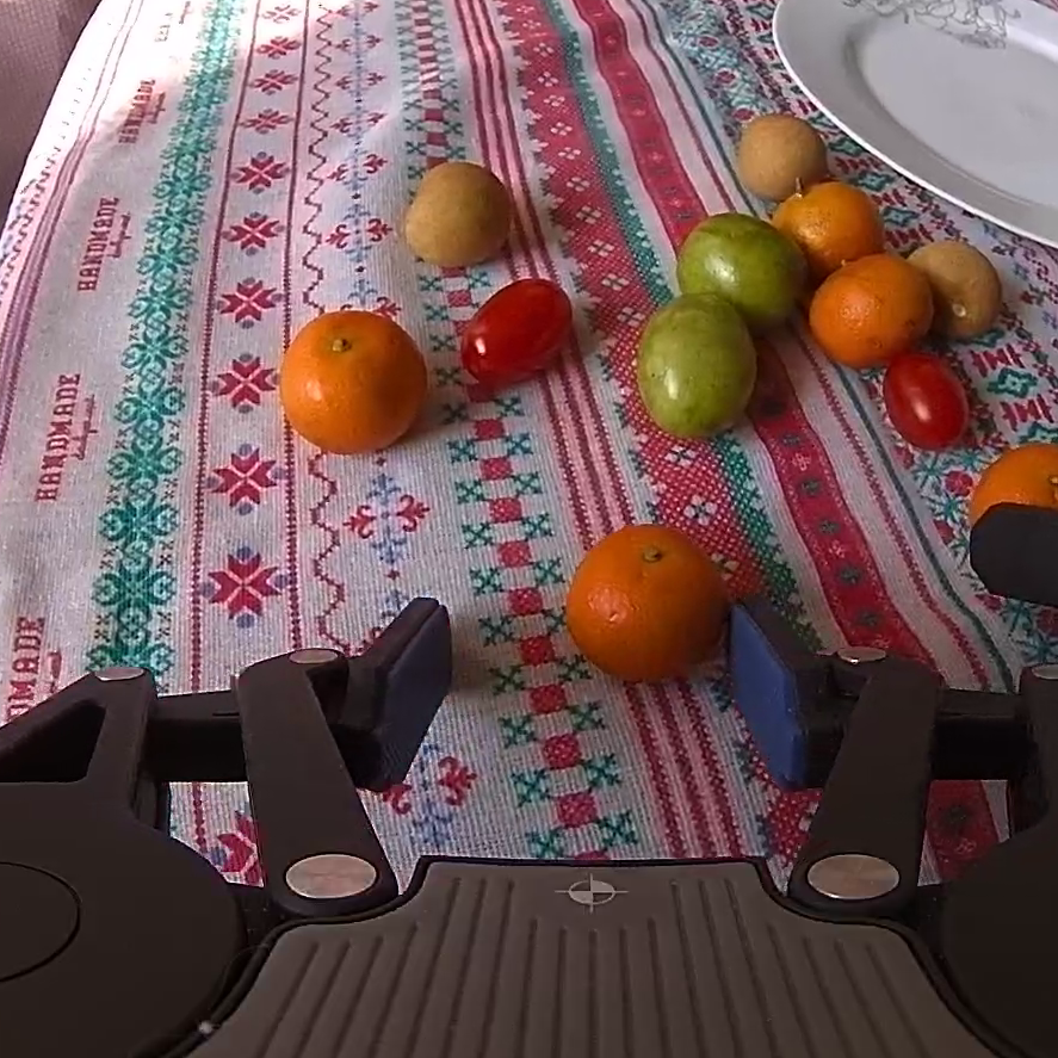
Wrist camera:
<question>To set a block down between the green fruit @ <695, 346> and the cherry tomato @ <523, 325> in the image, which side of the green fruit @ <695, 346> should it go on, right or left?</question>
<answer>left</answer>
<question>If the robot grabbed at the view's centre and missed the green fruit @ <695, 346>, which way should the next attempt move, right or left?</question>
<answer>right</answer>
